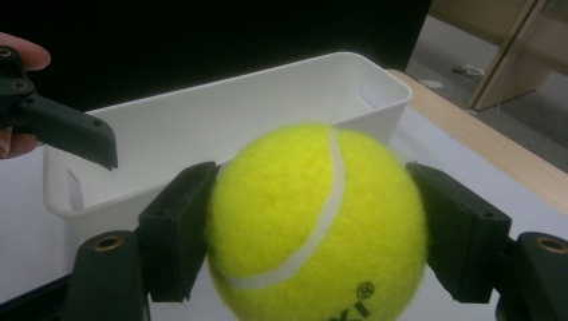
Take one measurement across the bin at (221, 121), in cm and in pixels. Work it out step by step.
Actual size ~ 27.6 cm
Edges: (43, 188), (412, 91)
Size in pixels = sqrt((412 - 43)**2 + (188 - 91)**2) = 382 px
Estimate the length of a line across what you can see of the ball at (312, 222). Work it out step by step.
Actual size ~ 5.9 cm
Edges: (208, 222), (425, 222)
Size in pixels = 425 - 208 = 217 px
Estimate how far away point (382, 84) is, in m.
0.281
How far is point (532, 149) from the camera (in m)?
1.354
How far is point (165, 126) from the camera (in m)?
0.249
